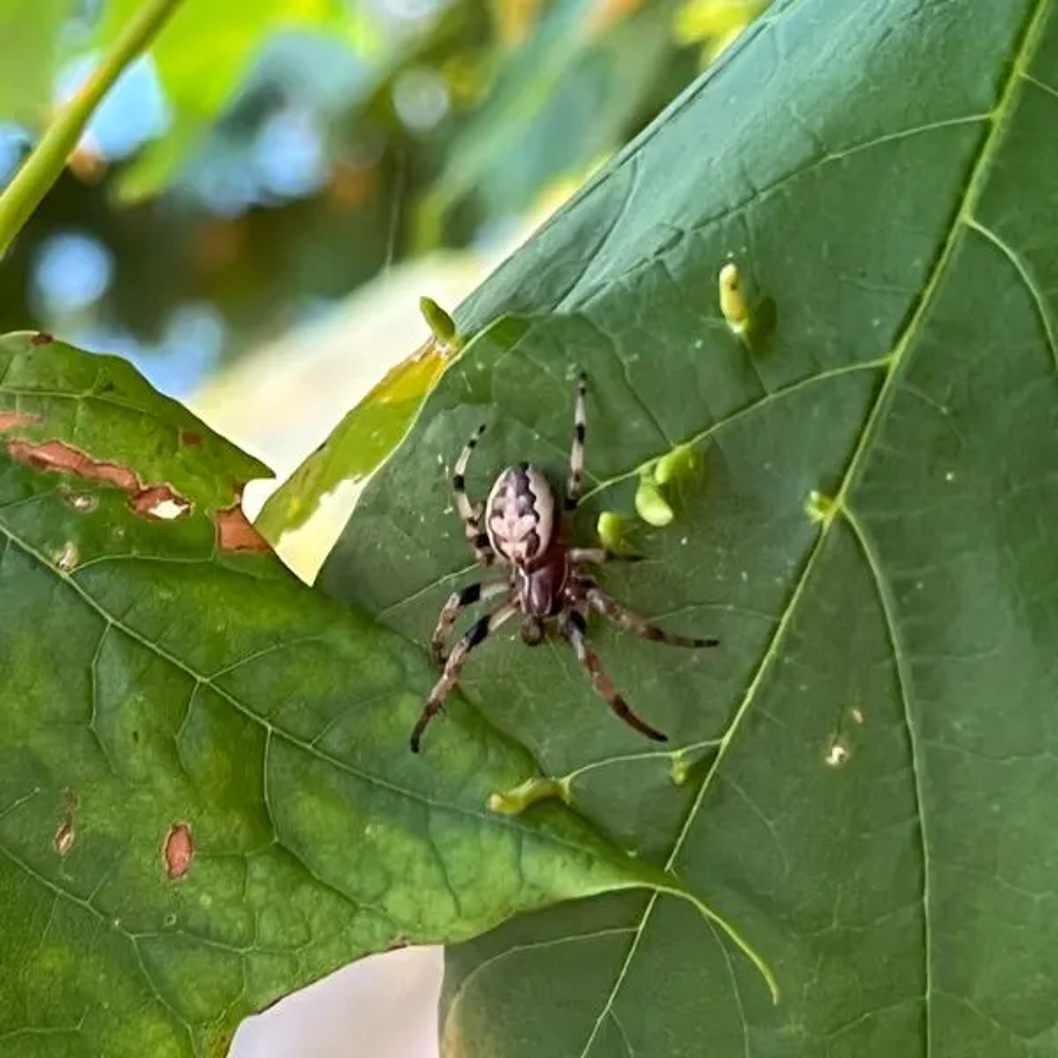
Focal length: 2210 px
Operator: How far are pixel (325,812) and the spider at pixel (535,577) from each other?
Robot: 1.8cm
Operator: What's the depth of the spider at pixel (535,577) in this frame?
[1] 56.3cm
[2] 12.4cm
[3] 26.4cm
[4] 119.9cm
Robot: 2
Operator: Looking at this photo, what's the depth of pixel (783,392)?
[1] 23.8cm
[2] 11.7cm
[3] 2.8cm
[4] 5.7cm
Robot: 2
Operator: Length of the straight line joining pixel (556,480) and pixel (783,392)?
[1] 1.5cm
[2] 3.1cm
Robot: 1
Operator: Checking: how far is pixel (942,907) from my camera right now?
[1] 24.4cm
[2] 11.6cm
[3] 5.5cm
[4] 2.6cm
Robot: 2
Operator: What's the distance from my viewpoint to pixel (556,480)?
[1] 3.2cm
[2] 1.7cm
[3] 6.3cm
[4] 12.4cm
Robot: 4
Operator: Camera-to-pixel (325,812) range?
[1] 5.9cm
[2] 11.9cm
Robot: 2
